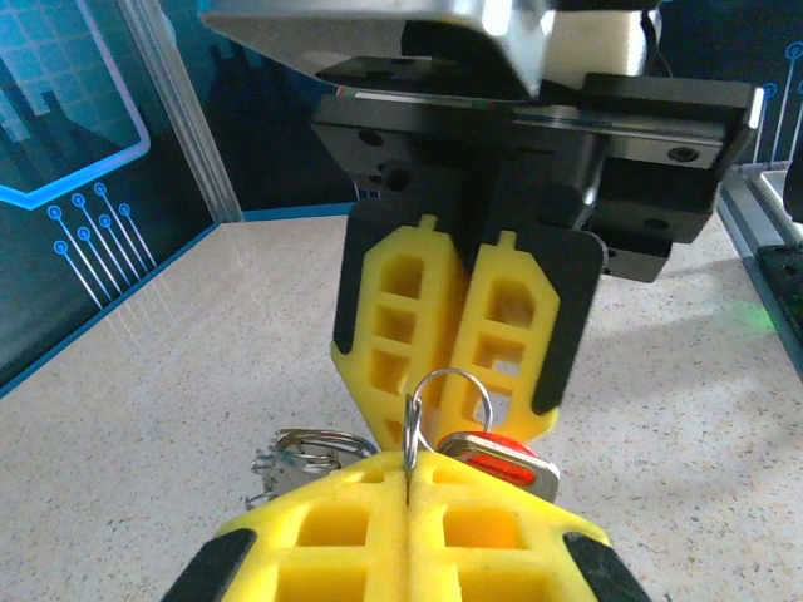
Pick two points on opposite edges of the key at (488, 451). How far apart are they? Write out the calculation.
Real size ≈ 2.3 cm
Edge pixels: (451, 434), (557, 483)
Size in the image = sqrt((557 - 451)^2 + (483 - 434)^2) = 117 px
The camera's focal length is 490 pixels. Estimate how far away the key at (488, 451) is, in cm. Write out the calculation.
Distance from the camera = focal length * real size / size in the image = 490 * 2.3 / 117 = 9.6 cm
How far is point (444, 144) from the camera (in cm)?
11.3
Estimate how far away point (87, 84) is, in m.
0.64
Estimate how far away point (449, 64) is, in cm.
7.0
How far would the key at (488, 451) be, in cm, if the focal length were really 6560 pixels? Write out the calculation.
Distance from the camera = focal length * real size / size in the image = 6560 * 2.3 / 117 = 129.0 cm
